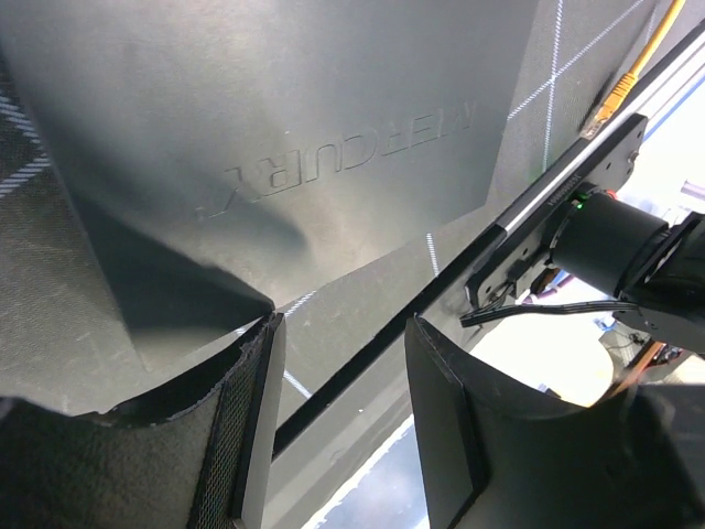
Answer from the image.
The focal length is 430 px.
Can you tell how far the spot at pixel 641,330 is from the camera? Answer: 277 millimetres.
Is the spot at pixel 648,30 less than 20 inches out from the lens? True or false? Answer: True.
